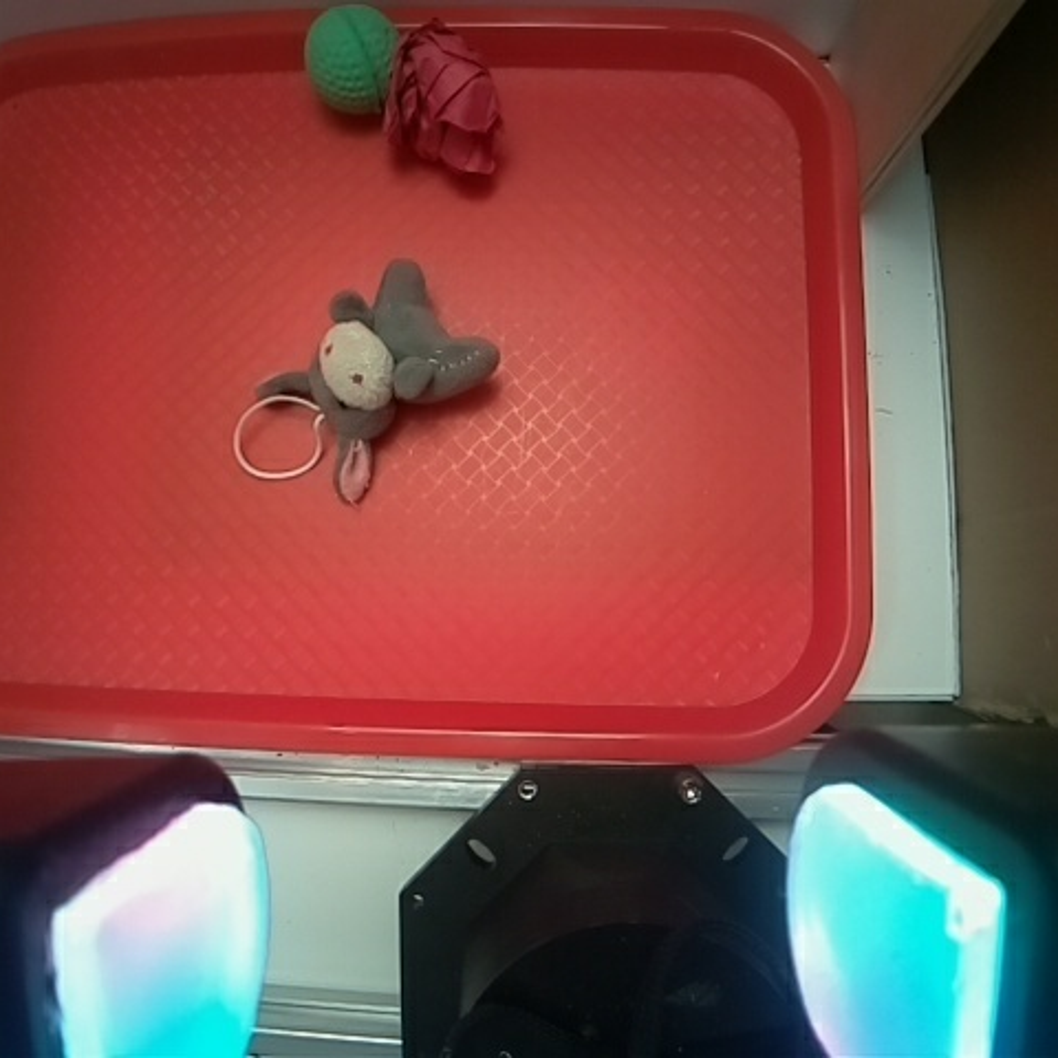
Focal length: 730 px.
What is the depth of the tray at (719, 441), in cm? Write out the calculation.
True size ≈ 25.7 cm
Opposite edges: (357, 751), (363, 128)
Size in pixels = √((363 - 357)² + (751 - 128)²) = 623 px
Depth = focal length · true size / size in pixels = 730 · 25.7 / 623 = 30.1 cm
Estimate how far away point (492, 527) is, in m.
0.287
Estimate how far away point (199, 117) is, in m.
0.306
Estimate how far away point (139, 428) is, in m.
0.292
